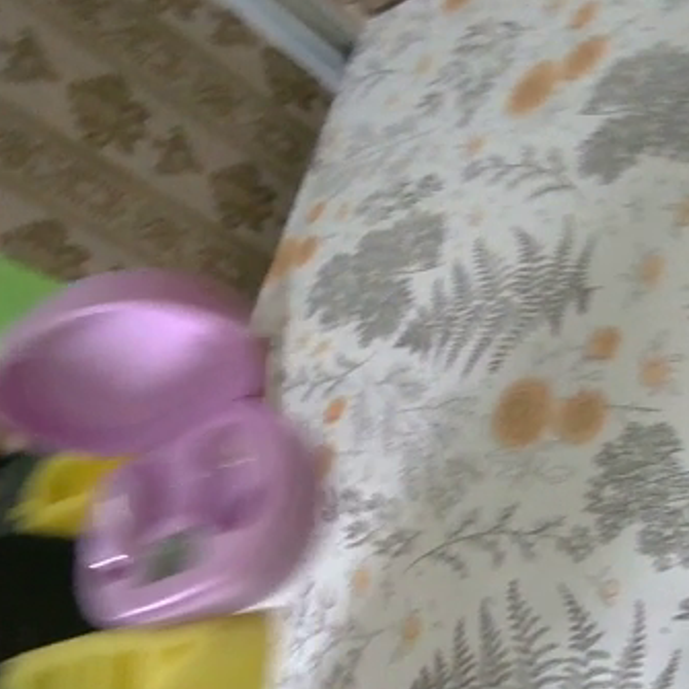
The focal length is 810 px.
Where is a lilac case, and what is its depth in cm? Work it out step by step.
Pixel: (132, 365)
Edges: (83, 281), (233, 610)
Size in pixels = sqrt((233 - 83)^2 + (610 - 281)^2) = 362 px
Actual size: about 6.4 cm
Distance = focal length * actual size / size in pixels = 810 * 6.4 / 362 = 14.3 cm
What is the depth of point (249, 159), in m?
0.785
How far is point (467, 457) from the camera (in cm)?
45.0
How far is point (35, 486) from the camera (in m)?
0.193
